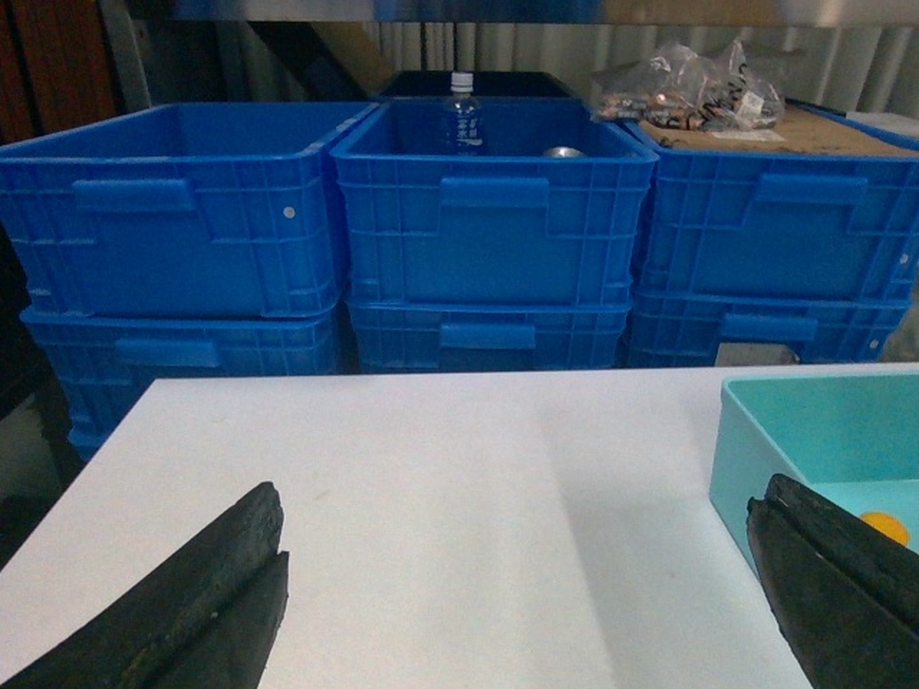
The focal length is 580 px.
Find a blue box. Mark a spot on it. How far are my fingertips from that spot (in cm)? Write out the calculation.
Where the fingertips would meet: at (521, 490), depth ≈ 10.0 cm
Blue box: at (417, 338), depth ≈ 64.6 cm
Ahead = object depth − fingertip depth = 64.6 − 10.0 = 54.6 cm
Right of the fingertips ≈ -6.9 cm
Down from the fingertips ≈ -4.7 cm
Total distance = √(ahead² + right² + down²) = √(54.6² + (-6.9)² + (-4.7)²) = 55.2 cm
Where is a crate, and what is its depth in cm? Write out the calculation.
Position in the image: (511, 226)
Opposite edges: (346, 203), (641, 203)
Span in the image = 641 − 346 = 295 px
Real span ≈ 29.2 cm
Distance from the camera = focal length × real span / span in the image = 580 × 29.2 / 295 = 57.4 cm
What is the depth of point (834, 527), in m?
0.084
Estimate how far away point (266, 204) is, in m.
0.526
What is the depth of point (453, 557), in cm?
39.7
